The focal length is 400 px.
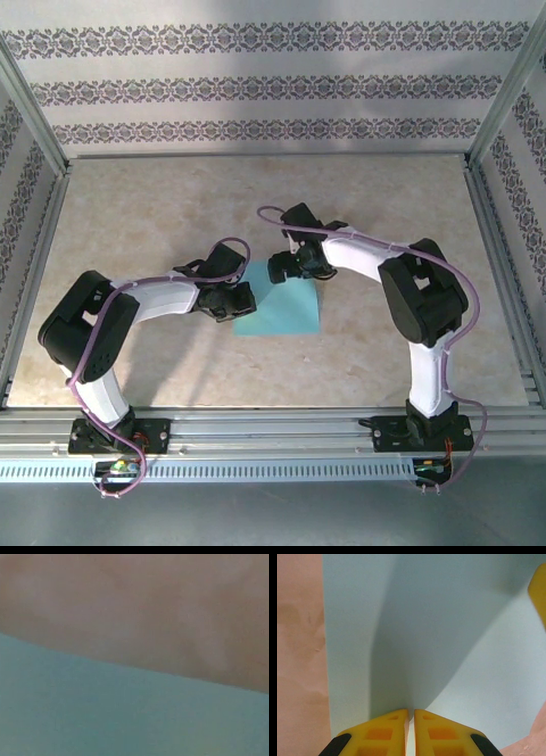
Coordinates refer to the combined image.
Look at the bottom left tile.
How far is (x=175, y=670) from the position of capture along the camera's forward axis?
0.10m

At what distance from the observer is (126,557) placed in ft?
0.30

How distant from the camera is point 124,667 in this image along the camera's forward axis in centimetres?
9.5

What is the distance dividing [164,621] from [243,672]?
21mm

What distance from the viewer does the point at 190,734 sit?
96mm

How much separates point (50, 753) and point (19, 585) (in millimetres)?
42

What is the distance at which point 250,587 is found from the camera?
92 mm

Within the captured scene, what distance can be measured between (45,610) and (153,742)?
0.04 m

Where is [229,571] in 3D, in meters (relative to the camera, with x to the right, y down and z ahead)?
(0.021, -0.018, 0.092)

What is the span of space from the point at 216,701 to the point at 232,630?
17 mm

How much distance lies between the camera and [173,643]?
0.09 m

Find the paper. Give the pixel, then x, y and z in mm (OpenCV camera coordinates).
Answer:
(62, 746), at (-18, 23, 97)

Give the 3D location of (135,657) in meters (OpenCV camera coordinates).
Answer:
(0.000, 0.000, 0.094)

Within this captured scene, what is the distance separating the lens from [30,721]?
97mm

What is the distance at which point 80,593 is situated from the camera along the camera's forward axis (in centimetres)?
9.3
